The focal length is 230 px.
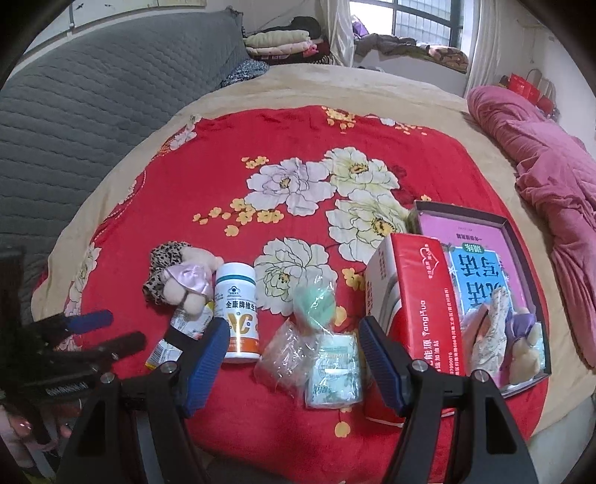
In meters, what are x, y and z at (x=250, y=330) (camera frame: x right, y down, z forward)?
(-0.046, 0.071, 0.221)

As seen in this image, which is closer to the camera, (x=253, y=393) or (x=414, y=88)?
(x=253, y=393)

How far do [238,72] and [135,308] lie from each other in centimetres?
146.6

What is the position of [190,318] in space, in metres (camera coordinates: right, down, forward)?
(-0.116, 0.064, 0.226)

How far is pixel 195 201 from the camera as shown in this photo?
0.38m

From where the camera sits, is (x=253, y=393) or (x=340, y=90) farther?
(x=340, y=90)

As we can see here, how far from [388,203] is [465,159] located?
349mm

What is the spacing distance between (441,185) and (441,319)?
352 millimetres

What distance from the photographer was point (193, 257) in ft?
0.87

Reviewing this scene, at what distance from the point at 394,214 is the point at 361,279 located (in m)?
0.14

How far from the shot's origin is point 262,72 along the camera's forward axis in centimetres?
106.0

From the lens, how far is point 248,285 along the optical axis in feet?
0.81

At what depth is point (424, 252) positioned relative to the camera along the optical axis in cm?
20.0

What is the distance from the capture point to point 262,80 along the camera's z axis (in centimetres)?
90.1

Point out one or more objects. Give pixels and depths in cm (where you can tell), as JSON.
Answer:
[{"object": "open box", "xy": [500, 239]}, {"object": "pink quilt", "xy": [551, 168]}, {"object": "white vitamin bottle", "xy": [238, 317], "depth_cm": 22.1}, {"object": "green sponge", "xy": [315, 303], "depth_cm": 21.0}, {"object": "plush", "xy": [190, 287], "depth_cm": 22.1}, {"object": "red carton", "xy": [428, 298], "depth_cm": 17.4}]

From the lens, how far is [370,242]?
12.12 inches

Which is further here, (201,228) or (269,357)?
(201,228)

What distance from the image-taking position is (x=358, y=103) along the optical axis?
2.167 ft
